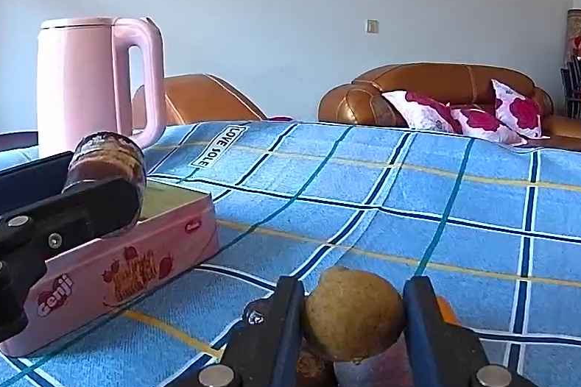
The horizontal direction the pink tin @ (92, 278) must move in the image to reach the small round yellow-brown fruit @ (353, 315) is right.
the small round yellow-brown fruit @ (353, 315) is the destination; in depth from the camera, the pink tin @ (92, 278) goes closer
